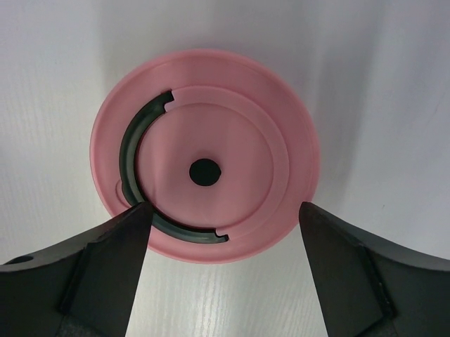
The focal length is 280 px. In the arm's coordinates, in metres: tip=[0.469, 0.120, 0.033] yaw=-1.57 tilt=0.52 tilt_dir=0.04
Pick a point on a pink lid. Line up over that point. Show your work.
Pink lid: pixel (233, 115)
Where the gripper would land: (224, 207)
Offset right in the picture ≈ 0.005 m
Offset up in the picture ≈ 0.050 m
Picture right, in the arm's axes = (cos(yaw), sin(yaw)) = (cos(-1.57), sin(-1.57)) = (0.001, -1.000)
Picture up, in the arm's axes = (-sin(yaw), cos(yaw)) = (1.000, 0.001)
Move = offset right · picture right + offset up · picture up = 0.005 · (0.001, -1.000) + 0.050 · (1.000, 0.001) = (0.050, -0.005) m
New position = tip + move = (0.469, 0.120) + (0.050, -0.005) = (0.519, 0.115) m
Distance to move = √(0.050² + (-0.005)²) = 0.050 m
Lined up before the move (within 0.02 m)? 0.050 ≥ 0.02, so no
